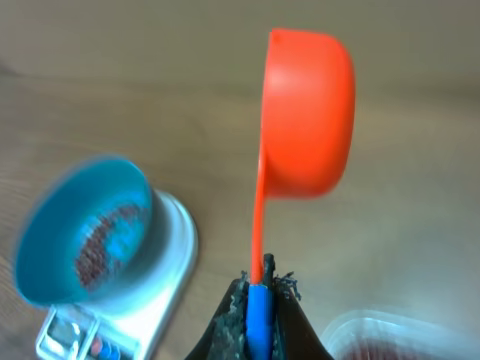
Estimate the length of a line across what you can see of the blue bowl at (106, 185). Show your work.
Real size ≈ 16.5 cm
Edge pixels: (31, 303), (134, 165)
Apparent size = sqrt((134 - 31)^2 + (303 - 165)^2) = 172 px
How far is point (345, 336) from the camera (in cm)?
27.2
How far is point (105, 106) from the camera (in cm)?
61.9
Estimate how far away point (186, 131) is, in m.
0.51
